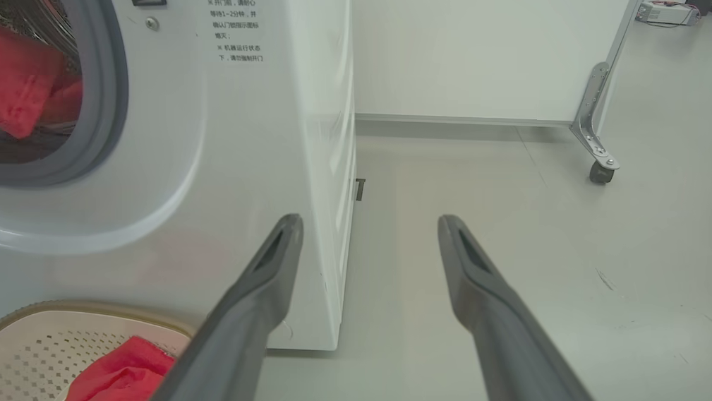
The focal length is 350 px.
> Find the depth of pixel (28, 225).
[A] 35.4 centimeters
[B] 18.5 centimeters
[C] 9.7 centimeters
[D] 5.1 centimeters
A
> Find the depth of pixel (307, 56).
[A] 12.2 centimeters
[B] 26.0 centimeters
B
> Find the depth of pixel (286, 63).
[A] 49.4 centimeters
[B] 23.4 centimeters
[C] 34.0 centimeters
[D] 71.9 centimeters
B
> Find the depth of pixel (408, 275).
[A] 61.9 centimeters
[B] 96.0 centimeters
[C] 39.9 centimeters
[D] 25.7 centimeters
A
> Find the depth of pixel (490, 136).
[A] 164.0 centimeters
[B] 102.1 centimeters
B
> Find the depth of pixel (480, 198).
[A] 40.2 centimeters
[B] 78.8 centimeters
B
